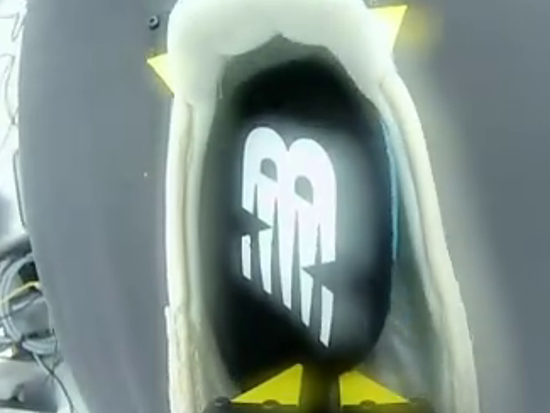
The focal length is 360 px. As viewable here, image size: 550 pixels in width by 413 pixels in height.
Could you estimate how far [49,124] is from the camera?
0.674ft

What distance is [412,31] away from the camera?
0.538 ft

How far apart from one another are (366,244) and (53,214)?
203mm

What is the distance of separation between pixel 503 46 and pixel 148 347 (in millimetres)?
267

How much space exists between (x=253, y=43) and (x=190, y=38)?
2.0cm

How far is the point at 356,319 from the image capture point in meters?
0.101

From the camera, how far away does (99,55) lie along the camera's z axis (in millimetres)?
198

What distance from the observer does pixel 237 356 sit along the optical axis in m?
0.113

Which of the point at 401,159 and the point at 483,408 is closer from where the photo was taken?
the point at 401,159

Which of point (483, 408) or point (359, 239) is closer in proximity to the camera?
point (359, 239)

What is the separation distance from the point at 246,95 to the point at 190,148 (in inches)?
0.96

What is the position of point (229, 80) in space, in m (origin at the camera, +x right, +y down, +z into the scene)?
(-0.016, -0.042, 0.113)

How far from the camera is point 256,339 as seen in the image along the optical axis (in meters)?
0.110

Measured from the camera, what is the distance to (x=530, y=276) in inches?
5.98

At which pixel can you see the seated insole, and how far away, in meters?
[295,225], 0.103 meters

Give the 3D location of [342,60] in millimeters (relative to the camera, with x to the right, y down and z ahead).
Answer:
(20, -46, 103)

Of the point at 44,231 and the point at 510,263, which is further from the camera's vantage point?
the point at 44,231

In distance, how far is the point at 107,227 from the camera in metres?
0.195
